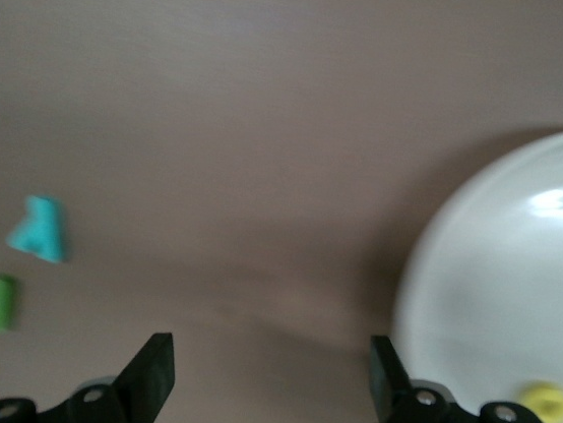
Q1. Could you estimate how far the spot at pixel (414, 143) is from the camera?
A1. 20.4 centimeters

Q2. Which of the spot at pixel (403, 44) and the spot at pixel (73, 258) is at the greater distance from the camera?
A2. The spot at pixel (73, 258)

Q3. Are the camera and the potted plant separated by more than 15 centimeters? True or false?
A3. No potted plant visible

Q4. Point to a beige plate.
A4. (501, 266)

